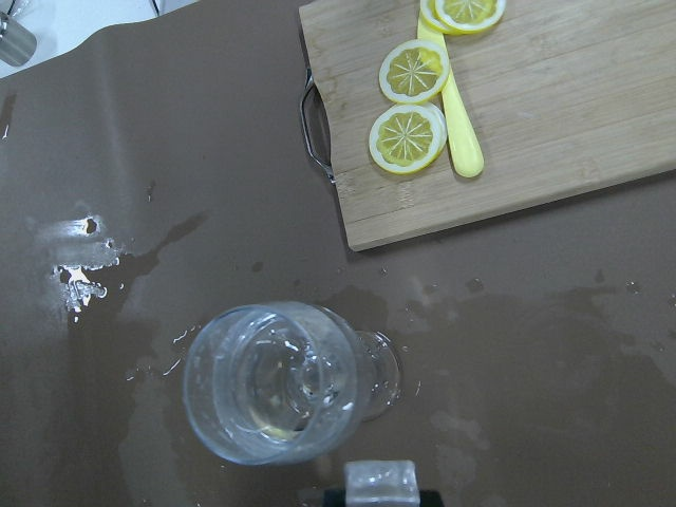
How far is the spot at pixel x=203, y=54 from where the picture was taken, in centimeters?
49.1 centimeters
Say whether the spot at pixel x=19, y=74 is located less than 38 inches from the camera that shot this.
yes
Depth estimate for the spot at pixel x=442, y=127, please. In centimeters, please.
38.4 centimeters
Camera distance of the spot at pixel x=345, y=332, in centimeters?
23.4 centimeters
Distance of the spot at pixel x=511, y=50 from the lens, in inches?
15.4 inches
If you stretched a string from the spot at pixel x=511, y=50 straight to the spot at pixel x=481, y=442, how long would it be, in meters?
0.303 meters
